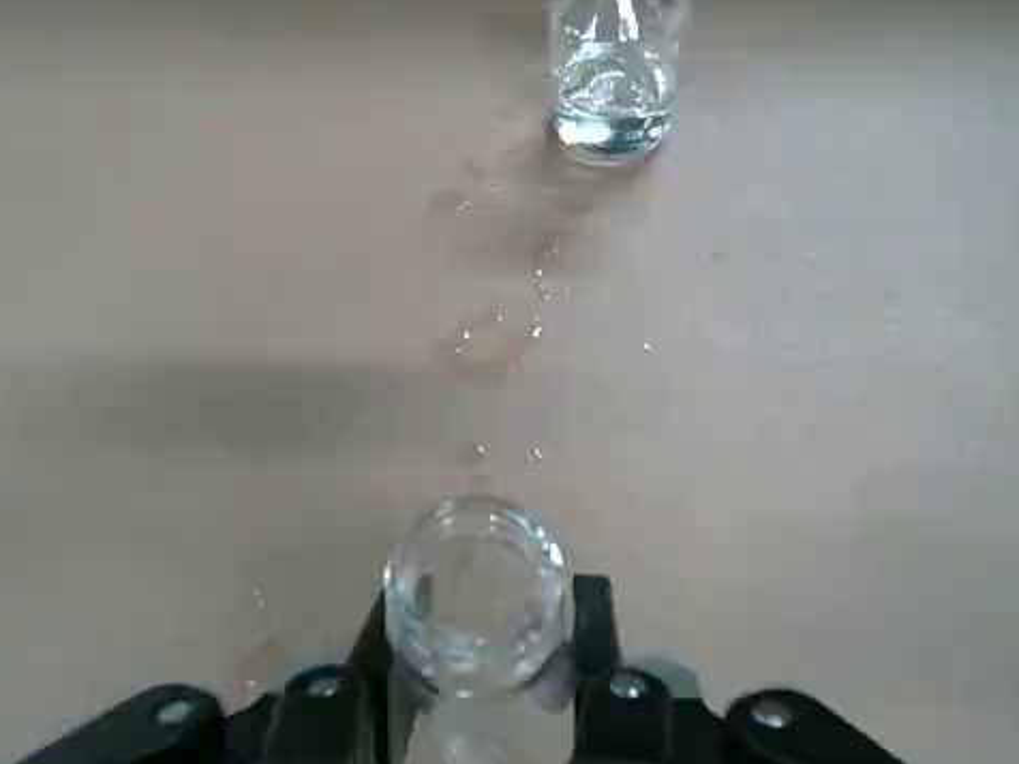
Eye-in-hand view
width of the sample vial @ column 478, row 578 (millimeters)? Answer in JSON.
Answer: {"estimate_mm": 29}
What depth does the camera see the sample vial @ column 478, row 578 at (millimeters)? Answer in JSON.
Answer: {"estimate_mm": 146}
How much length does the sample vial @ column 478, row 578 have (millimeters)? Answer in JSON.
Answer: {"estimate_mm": 41}
